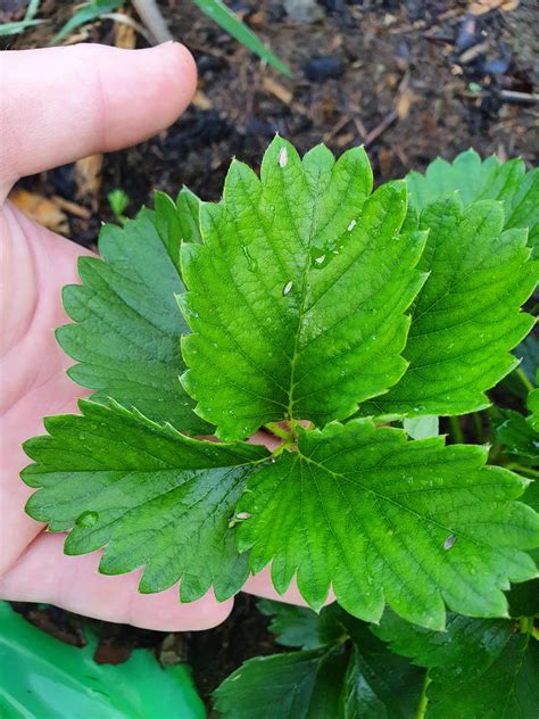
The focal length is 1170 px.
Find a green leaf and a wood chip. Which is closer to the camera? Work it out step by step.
Green leaf: pixel (298, 292), depth ≈ 26.4 cm
Wood chip: pixel (41, 211), depth ≈ 38.2 cm
Compare the depths: 26.4 < 38.2
Answer: green leaf
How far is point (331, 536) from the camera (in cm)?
26.1
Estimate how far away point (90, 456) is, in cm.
26.8
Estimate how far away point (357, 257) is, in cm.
26.1
